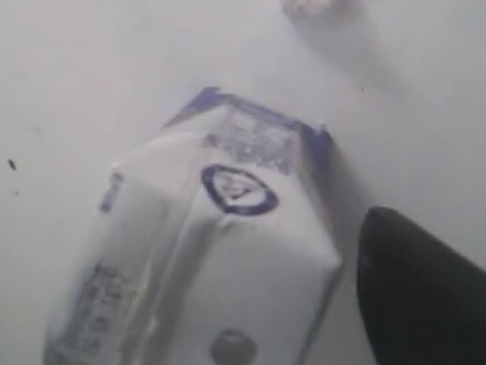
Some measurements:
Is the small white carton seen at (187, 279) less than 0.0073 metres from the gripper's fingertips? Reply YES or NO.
NO
